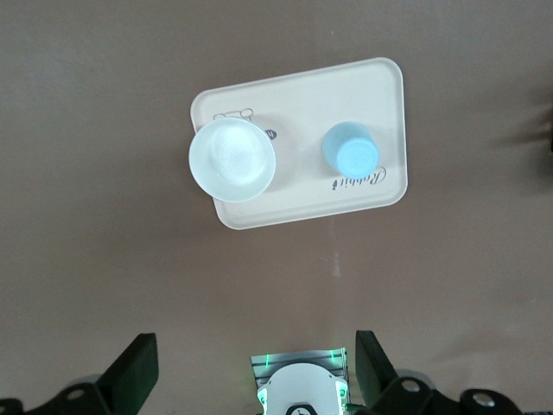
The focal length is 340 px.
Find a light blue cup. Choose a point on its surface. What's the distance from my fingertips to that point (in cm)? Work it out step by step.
Where the fingertips would meet: at (258, 338), depth ≈ 16.4 cm
Light blue cup: at (350, 150), depth ≈ 42.6 cm
Forward = object depth - fingertip depth = 42.6 - 16.4 = 26.2 cm
Right of the fingertips ≈ 10.1 cm
Down from the fingertips ≈ -13.9 cm
Distance = √(forward² + right² + down²) = √(26.2² + 10.1² + (-13.9)²) = 31.3 cm
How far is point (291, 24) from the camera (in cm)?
45.0
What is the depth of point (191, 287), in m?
0.60
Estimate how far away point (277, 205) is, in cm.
54.6
